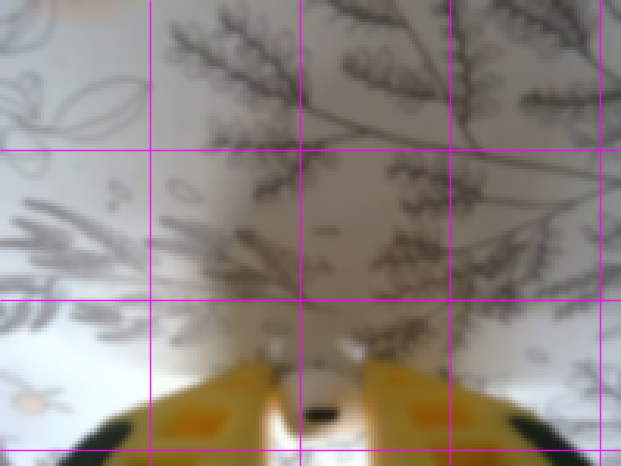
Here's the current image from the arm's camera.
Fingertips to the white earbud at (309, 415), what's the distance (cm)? 0.9 centimetres
